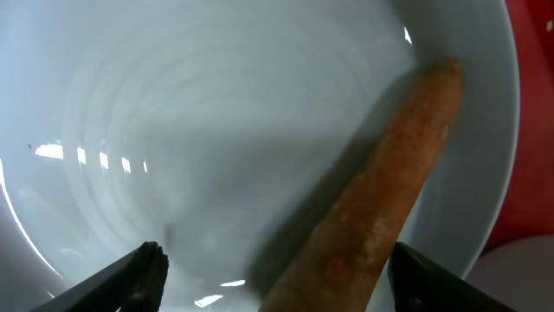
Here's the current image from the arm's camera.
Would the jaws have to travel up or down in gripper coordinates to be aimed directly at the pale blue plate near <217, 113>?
up

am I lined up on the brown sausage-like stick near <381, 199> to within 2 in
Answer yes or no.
yes

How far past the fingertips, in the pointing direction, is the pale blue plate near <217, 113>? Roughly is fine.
0.02 m

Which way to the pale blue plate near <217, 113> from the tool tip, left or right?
left

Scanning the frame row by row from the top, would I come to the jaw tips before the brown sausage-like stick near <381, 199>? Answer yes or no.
no

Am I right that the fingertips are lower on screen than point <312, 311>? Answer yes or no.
no

